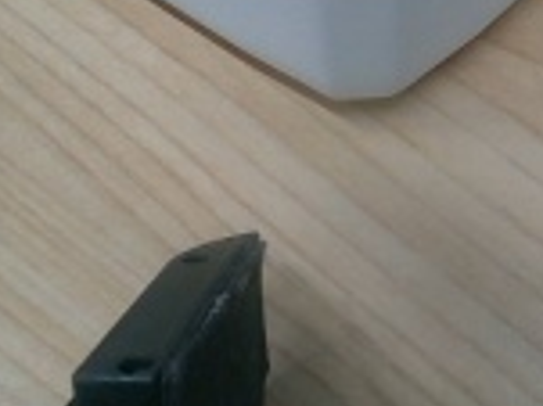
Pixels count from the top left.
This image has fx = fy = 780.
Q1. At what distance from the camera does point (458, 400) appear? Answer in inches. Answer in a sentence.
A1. Point (458, 400) is at a depth of 4.0 in.

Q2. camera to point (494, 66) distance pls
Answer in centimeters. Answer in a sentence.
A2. Point (494, 66) sits 13.4 cm from the camera.

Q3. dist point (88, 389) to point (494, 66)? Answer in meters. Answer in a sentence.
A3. The Euclidean distance from point (88, 389) to point (494, 66) measures 0.095 m.

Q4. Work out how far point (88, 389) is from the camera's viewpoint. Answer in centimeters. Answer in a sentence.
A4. Measured from the camera, point (88, 389) is 6.7 cm away.

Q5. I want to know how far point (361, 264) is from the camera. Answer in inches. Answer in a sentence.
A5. Along the camera's viewing axis, point (361, 264) is 4.6 in out.

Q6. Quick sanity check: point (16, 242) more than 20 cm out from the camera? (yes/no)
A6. no

